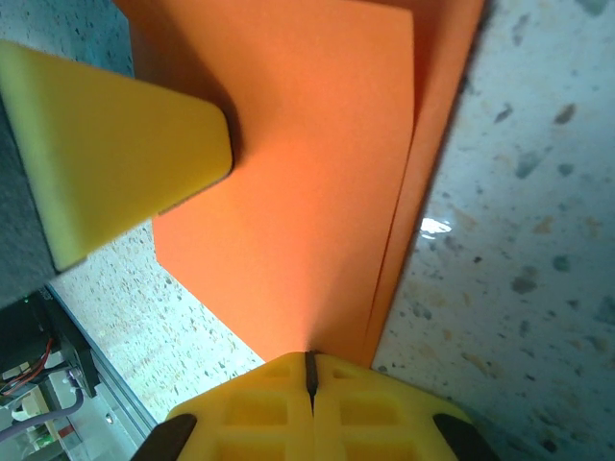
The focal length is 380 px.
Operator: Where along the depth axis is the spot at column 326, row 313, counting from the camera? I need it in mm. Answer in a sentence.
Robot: The distance between the lens and the spot at column 326, row 313 is 83 mm.
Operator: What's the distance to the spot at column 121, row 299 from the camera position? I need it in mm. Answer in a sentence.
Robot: Relative to the camera, the spot at column 121, row 299 sits at a depth of 198 mm.
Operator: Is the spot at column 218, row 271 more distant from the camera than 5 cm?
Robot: Yes.
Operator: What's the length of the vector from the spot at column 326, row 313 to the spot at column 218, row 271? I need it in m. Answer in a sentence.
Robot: The direct distance between the spot at column 326, row 313 and the spot at column 218, row 271 works out to 0.043 m.
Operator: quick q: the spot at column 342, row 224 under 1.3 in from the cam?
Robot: No.
